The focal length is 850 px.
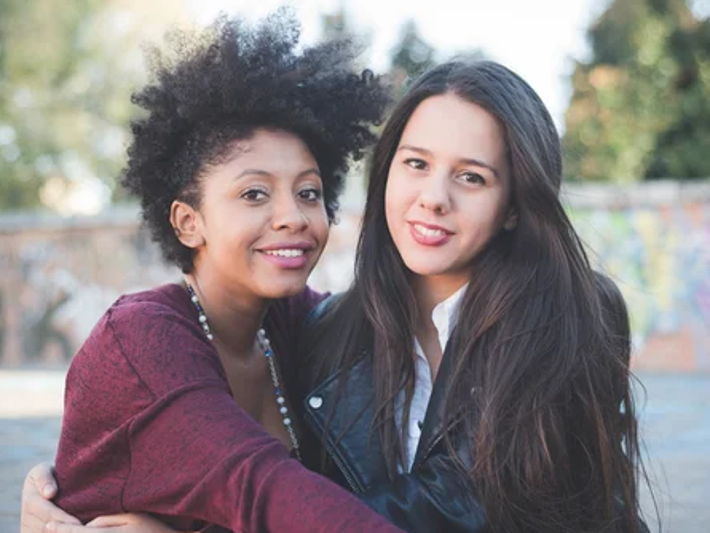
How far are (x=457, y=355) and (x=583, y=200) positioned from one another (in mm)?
10348

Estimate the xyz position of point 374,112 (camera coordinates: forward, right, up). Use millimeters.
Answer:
(2823, 64, 512)

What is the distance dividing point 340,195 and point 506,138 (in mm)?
696

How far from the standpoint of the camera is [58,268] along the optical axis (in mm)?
15640

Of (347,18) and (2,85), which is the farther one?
(2,85)

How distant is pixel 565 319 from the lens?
2.42 meters

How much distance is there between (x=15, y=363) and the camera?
15947mm

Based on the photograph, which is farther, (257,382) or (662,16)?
(662,16)

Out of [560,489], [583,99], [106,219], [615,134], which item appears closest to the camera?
[560,489]

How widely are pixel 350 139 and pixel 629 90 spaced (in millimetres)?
16765

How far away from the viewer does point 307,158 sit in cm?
250

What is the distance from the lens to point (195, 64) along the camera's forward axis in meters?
2.50

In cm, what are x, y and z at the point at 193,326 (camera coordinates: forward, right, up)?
(217, -41, -15)

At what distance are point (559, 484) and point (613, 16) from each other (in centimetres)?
2483

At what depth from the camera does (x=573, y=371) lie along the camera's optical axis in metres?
2.33

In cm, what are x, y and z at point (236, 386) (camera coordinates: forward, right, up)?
(250, -35, -35)

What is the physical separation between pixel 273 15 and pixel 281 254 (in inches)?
29.7

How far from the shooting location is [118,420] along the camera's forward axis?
202cm

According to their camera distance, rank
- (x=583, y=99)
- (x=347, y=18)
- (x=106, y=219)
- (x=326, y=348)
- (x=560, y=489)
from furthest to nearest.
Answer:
(x=583, y=99), (x=106, y=219), (x=347, y=18), (x=326, y=348), (x=560, y=489)

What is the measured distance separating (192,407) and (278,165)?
82 centimetres

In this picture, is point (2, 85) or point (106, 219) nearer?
point (106, 219)

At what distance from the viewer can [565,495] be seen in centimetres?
228

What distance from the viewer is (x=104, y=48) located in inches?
832
